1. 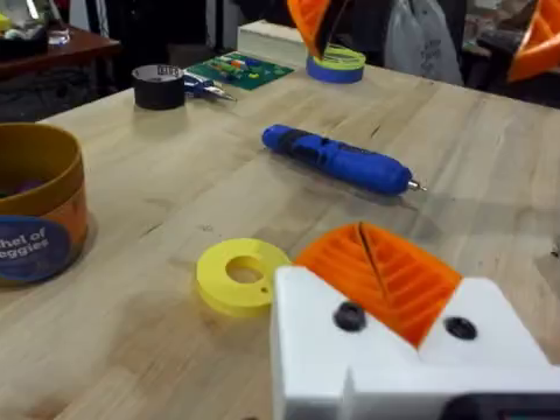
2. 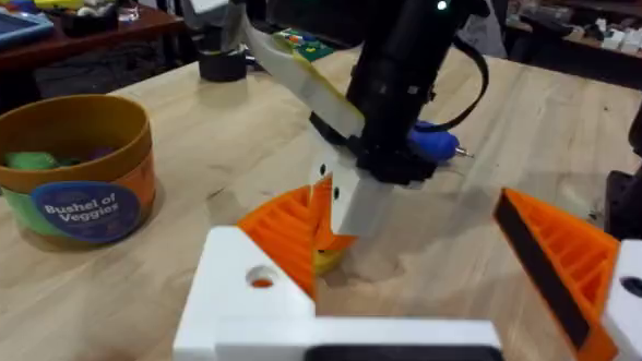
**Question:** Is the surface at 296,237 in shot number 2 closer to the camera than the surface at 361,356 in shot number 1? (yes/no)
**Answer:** no

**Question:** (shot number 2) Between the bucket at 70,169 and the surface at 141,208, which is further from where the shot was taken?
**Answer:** the surface at 141,208

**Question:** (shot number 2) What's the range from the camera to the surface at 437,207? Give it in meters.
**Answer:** 0.451m

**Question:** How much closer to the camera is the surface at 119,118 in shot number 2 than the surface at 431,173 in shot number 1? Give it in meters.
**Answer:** 0.170m

